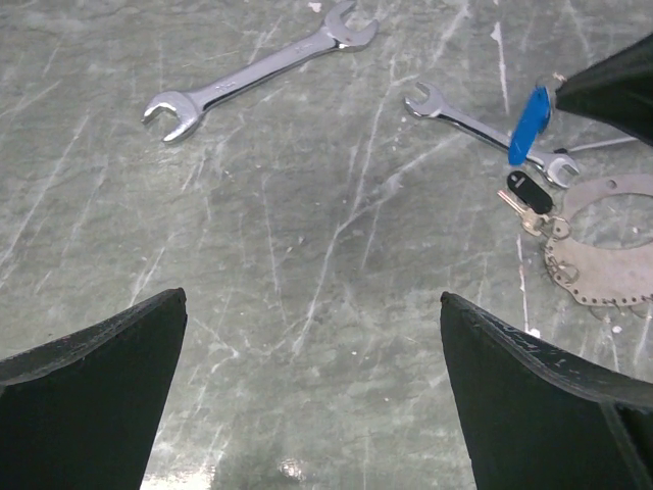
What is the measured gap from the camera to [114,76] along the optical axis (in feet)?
1.239

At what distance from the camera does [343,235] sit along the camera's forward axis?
0.371 meters

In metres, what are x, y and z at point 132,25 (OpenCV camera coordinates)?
(-0.172, -0.194, 0.388)

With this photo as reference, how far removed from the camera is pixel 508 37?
427mm

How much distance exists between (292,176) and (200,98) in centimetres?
10.3

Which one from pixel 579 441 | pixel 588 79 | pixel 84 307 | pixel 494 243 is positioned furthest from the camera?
pixel 494 243

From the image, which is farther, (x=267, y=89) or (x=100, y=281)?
(x=267, y=89)

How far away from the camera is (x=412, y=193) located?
0.385 m

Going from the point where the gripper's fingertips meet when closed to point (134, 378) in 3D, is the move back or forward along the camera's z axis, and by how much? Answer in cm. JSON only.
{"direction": "back", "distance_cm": 3.9}

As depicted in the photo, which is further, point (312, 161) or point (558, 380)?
point (312, 161)

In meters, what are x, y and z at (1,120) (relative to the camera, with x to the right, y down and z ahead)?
(-0.267, -0.102, 0.360)

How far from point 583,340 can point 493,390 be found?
0.335 metres

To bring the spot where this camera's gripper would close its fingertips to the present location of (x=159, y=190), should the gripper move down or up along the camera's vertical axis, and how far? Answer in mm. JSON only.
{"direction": "up", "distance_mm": 63}

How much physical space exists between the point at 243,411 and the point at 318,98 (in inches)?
10.66

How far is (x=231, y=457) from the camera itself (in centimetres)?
33.0

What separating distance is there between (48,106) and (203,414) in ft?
0.929

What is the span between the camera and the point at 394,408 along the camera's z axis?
1.145ft

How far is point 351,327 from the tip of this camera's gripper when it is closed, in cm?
21.6

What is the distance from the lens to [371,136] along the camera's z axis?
1.285 ft

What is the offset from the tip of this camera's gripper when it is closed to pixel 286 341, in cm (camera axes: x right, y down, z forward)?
(-2.7, 5.8, 20.1)

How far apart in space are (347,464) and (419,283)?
155 millimetres

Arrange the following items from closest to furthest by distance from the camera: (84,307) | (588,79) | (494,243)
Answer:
(588,79) < (84,307) < (494,243)

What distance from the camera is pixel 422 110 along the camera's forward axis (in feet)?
1.300

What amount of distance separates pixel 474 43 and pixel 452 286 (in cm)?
23.7

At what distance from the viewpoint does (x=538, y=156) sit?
400 millimetres

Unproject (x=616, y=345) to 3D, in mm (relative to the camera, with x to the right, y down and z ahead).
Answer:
(253, 88, 378)

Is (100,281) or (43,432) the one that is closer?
(43,432)
